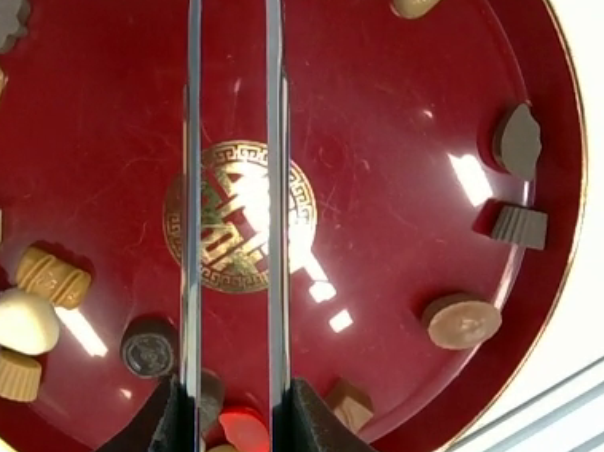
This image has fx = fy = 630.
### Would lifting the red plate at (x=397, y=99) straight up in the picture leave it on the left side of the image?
No

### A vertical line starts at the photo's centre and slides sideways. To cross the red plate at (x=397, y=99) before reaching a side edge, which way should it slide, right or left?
Right

